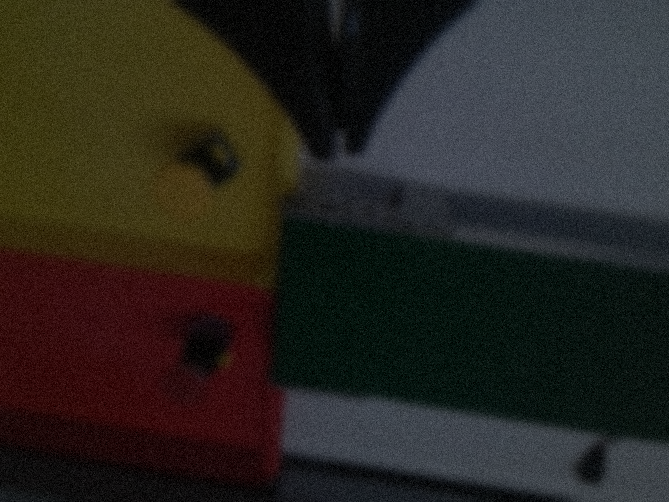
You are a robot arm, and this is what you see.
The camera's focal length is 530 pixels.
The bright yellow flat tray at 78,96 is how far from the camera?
384 mm
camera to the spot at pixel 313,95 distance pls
88 mm
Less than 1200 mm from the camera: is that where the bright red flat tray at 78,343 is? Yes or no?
yes
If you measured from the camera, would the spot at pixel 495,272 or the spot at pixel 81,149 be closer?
the spot at pixel 495,272
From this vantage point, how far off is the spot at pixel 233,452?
558 mm
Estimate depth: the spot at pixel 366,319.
375 mm
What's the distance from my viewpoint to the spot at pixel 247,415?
539 mm
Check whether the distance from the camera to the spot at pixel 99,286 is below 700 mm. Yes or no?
yes
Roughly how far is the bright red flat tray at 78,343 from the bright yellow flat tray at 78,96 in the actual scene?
241 mm
